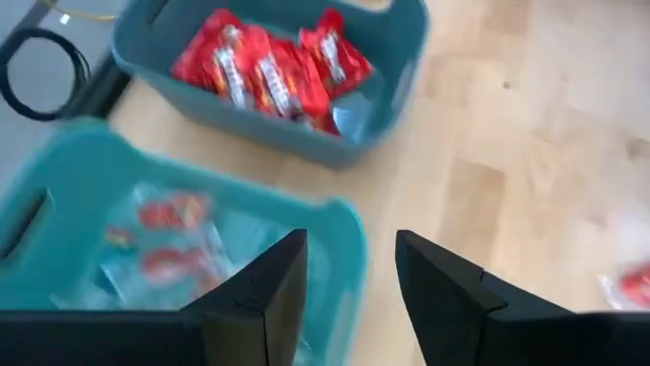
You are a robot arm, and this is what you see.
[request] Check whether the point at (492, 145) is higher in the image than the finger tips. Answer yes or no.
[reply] Yes
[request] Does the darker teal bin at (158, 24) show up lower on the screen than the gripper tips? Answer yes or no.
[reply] No
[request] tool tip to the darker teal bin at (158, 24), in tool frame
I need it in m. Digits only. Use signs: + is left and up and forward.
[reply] [+0.141, +0.086, +0.181]
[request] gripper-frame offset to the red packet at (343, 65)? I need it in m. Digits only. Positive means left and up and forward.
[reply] [-0.003, +0.056, +0.209]
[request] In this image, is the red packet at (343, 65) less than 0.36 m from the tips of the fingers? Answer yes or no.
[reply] Yes
